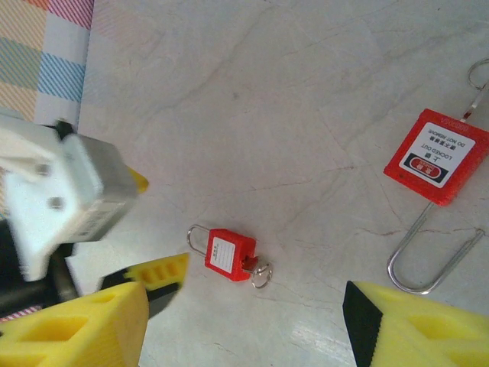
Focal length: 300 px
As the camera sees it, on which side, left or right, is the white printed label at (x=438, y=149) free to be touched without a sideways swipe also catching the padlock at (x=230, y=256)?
Right
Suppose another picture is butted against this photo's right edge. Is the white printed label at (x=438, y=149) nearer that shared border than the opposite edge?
Yes
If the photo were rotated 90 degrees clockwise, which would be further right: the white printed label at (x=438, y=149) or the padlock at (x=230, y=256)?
The white printed label
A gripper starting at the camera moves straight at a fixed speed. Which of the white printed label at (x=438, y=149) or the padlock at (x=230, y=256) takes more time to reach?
The padlock
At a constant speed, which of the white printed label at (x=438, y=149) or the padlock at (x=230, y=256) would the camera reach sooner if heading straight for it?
The white printed label
